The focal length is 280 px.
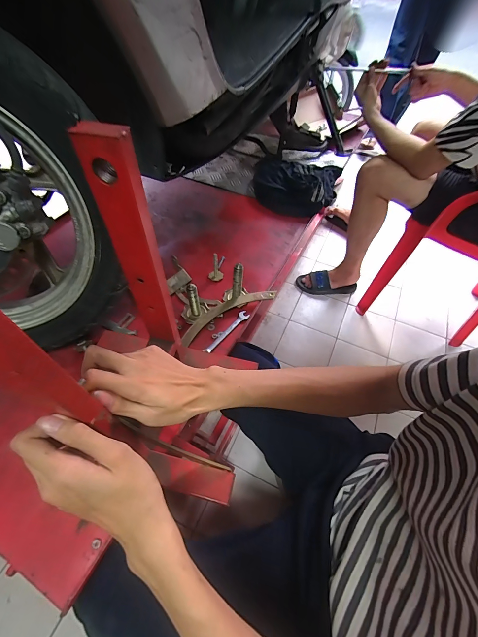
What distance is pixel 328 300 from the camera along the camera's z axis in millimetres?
1295

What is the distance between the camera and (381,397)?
0.37 metres

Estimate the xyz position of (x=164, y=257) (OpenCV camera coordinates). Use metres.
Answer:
(-0.183, -0.147, 0.697)

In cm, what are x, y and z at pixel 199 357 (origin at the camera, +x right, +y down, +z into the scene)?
(-7.0, 6.9, 49.1)

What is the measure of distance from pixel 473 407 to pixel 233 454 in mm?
731

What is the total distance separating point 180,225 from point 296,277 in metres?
0.75

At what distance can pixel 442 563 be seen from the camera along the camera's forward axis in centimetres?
26.3

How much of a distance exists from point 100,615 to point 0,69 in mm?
646

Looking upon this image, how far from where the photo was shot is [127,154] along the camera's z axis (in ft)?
0.70

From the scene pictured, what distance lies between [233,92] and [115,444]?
1.705 feet

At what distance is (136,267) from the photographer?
0.30m

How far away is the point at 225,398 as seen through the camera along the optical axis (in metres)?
0.33

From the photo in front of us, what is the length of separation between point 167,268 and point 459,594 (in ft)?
2.17

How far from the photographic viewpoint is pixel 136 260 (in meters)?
0.30

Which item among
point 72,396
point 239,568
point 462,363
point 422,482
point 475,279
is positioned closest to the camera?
point 72,396

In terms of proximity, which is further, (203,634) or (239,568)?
(239,568)

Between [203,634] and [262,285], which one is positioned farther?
[262,285]

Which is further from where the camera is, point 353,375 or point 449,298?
point 449,298

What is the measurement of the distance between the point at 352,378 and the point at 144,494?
274 millimetres

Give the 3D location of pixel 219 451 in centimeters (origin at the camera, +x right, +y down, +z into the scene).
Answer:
(-6.5, 42.3, 87.6)

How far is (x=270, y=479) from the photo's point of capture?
850 millimetres

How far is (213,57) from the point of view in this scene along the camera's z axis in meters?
0.38

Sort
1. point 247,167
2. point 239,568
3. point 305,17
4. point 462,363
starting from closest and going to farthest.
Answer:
1. point 462,363
2. point 239,568
3. point 305,17
4. point 247,167
